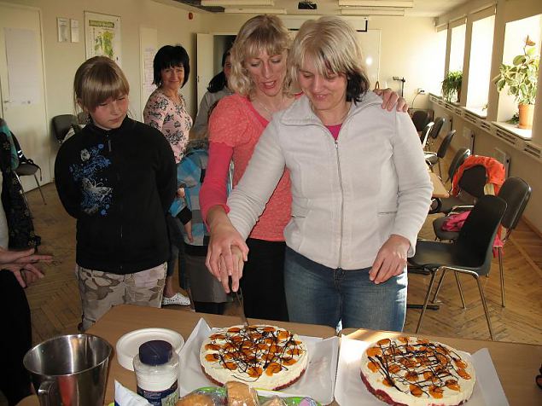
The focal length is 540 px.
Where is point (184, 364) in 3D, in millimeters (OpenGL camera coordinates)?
(-200, -376, -1246)

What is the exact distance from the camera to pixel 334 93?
1.45 m

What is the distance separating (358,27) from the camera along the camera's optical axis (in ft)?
37.4

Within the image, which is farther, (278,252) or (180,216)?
(180,216)

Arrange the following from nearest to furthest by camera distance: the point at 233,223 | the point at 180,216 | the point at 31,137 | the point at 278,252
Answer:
the point at 233,223, the point at 278,252, the point at 180,216, the point at 31,137

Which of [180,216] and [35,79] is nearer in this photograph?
[180,216]

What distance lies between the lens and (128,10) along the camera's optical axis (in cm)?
914

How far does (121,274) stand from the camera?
6.82ft

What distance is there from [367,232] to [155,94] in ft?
7.50

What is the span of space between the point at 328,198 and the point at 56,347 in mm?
795

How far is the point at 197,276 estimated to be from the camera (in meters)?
2.40

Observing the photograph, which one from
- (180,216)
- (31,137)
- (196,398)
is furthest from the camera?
(31,137)

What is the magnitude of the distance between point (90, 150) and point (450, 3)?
30.9 feet

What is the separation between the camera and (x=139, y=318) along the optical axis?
1490 mm

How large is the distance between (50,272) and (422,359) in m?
3.36

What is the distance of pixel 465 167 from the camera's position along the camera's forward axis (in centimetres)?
411

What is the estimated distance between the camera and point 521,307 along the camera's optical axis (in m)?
3.54

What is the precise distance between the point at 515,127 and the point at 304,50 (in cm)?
569

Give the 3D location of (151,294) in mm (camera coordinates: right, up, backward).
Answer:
(-479, -368, -2148)

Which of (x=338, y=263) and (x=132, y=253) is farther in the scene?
(x=132, y=253)

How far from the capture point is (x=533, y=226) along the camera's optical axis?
17.3ft

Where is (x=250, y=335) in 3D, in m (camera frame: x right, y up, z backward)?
(-0.05, -0.33, -1.33)

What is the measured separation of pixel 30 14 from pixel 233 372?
6338 mm
